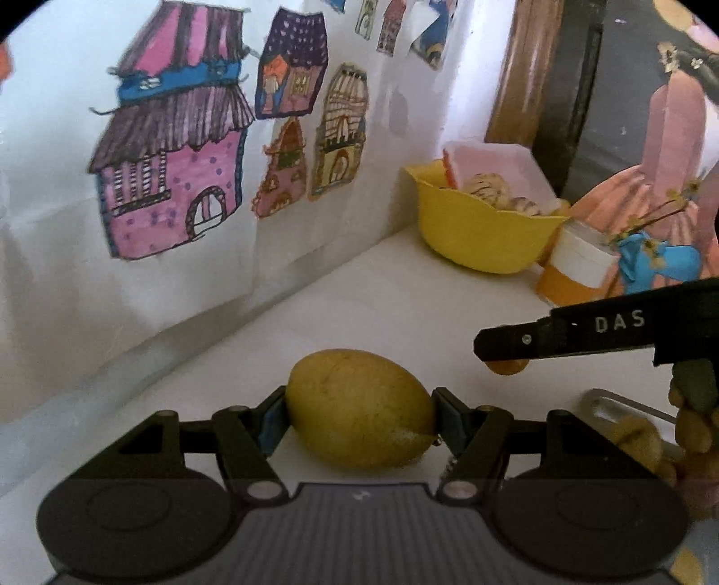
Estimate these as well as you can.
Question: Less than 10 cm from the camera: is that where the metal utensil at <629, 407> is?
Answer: Nope

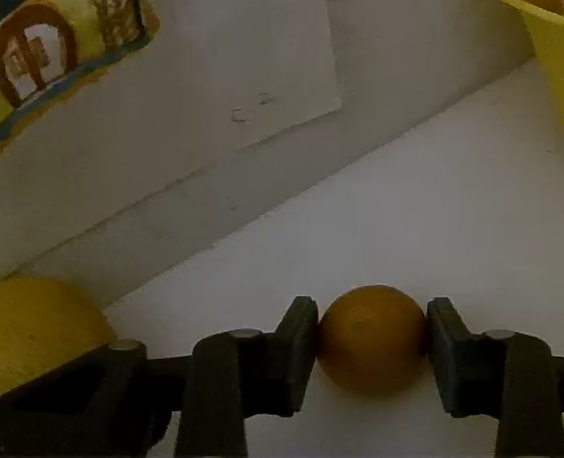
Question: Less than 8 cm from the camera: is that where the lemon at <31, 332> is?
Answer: Nope

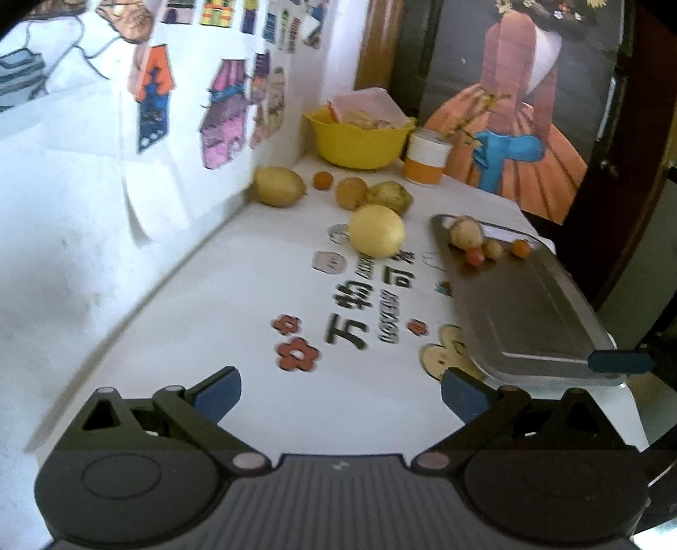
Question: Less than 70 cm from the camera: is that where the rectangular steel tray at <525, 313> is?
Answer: Yep

